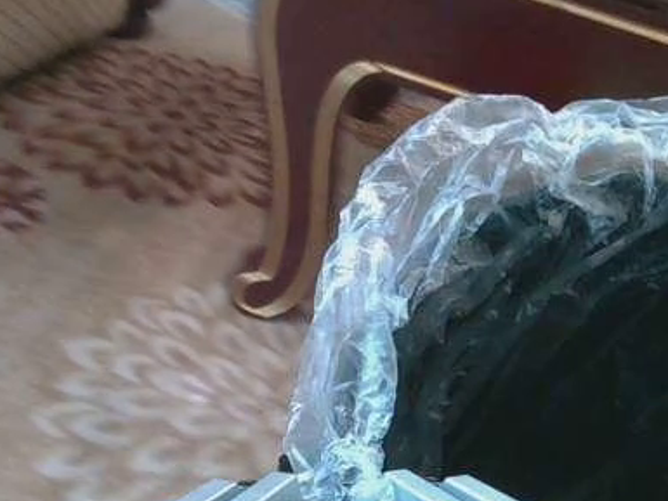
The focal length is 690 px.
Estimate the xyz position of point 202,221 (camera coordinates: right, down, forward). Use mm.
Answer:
(-181, -39, 931)

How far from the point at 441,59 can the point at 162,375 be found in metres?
0.398

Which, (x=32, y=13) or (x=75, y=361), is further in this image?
(x=32, y=13)

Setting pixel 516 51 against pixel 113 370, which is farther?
pixel 113 370

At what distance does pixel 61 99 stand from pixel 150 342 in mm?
584

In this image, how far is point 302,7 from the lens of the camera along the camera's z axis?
24.17 inches

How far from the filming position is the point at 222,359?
0.719 meters

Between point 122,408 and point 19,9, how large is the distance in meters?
0.661

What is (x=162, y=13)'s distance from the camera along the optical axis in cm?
160.2

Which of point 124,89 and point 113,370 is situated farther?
point 124,89

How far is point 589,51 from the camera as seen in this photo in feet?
1.913

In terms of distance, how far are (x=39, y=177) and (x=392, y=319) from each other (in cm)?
83.7

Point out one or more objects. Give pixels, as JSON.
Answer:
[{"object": "black trash bin", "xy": [632, 404]}]

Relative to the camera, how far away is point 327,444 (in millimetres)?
178

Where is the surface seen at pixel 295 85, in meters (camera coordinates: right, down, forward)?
(-0.037, -0.152, 0.651)

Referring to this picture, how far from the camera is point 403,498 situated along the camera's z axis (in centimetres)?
16.2

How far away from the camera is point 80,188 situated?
91.8 cm

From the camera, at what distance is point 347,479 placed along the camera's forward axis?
0.565ft
